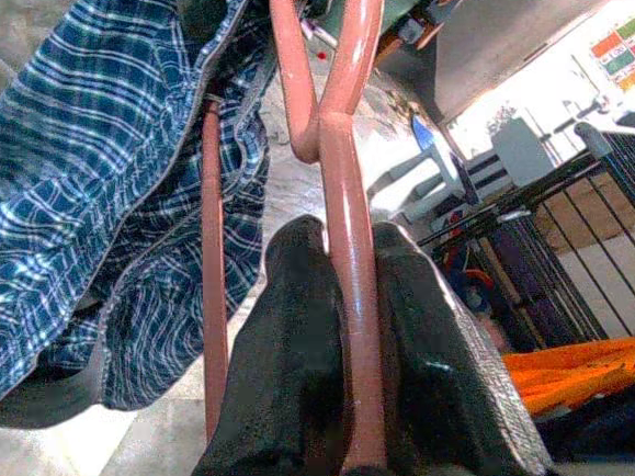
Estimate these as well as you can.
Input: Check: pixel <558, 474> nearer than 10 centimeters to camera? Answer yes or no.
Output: Yes.
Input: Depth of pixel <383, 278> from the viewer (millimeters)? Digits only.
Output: 71
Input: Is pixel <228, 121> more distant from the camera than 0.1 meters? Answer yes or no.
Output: Yes.
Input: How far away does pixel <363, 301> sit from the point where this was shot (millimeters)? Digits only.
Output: 72
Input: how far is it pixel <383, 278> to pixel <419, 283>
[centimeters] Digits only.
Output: 0.6
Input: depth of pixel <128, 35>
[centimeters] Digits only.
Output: 21.7
